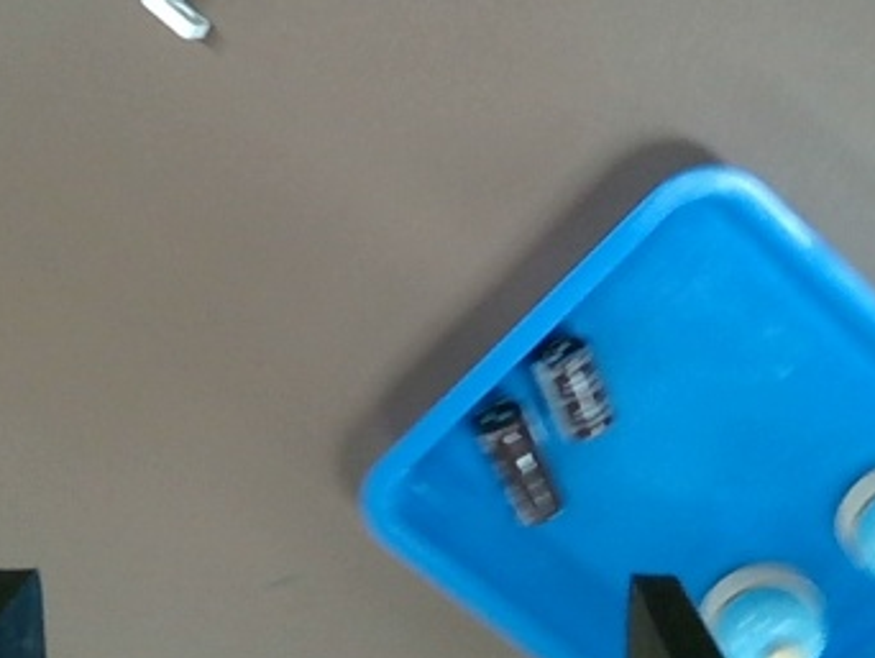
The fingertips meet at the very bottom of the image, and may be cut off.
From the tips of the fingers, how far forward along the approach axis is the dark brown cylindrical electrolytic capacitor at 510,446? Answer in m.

0.334

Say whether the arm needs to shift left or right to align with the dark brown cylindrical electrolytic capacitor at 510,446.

right

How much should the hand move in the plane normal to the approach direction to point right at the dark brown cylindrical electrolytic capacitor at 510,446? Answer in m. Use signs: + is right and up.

[0.067, -0.066]

